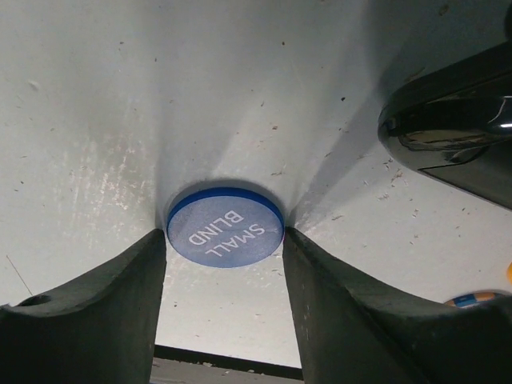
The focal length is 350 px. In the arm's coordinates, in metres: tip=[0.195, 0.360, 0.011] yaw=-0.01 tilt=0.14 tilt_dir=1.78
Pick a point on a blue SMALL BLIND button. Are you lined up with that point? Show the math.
Blue SMALL BLIND button: pixel (226, 220)
Where the gripper would land: (224, 232)
Error right in the picture: about 0.001 m
Error up in the picture: about 0.013 m
Picture right, in the arm's axes = (cos(yaw), sin(yaw)) = (cos(-0.01), sin(-0.01)) = (1.000, -0.010)
Picture up, in the arm's axes = (-sin(yaw), cos(yaw)) = (0.010, 1.000)
Move = error right * picture right + error up * picture up = 0.001 * (1.000, -0.010) + 0.013 * (0.010, 1.000) = (0.001, 0.013) m
Goal = tip + move = (0.195, 0.360) + (0.001, 0.013) = (0.196, 0.373) m
Length of the move = sqrt(0.001^2 + 0.013^2) = 0.013 m
Lined up (within 0.02 m)? 0.013 < 0.02, so yes
